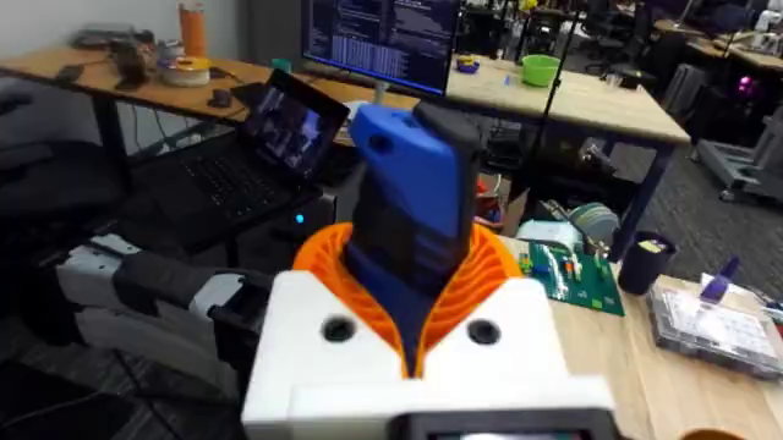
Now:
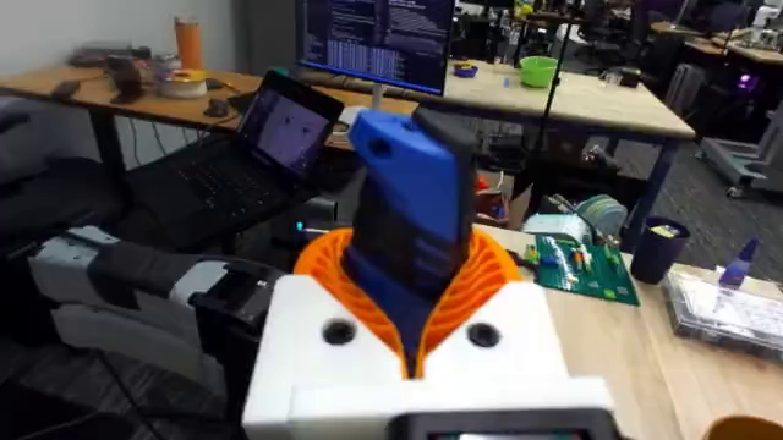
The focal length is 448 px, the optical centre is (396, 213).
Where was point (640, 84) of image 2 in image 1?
[639, 86]
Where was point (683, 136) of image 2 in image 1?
[678, 140]
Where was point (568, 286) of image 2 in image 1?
[558, 295]
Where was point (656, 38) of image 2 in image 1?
[659, 36]
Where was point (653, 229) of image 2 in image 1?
[641, 243]
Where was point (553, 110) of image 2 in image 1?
[553, 111]
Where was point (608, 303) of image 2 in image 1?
[595, 313]
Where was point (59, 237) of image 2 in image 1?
[84, 246]
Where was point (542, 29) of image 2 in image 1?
[545, 28]
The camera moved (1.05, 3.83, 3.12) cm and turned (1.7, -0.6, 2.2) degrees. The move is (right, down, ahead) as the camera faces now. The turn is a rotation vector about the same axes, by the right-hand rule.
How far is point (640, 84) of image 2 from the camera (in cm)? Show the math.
In image 1: (639, 86)
Lens distortion: small
With the camera's turn undone = (639, 86) rotated by (-1.7, 0.6, -2.2) degrees = (638, 90)
Disparity in y = 90 - 84 = 6 px, too small to triangulate
Depth: about 309.2 cm
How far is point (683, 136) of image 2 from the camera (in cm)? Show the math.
In image 1: (678, 140)
Lens distortion: small
With the camera's turn undone = (678, 140) rotated by (-1.7, 0.6, -2.2) degrees = (680, 142)
Disparity in y = 142 - 136 = 6 px, too small to triangulate
Depth: about 230.2 cm
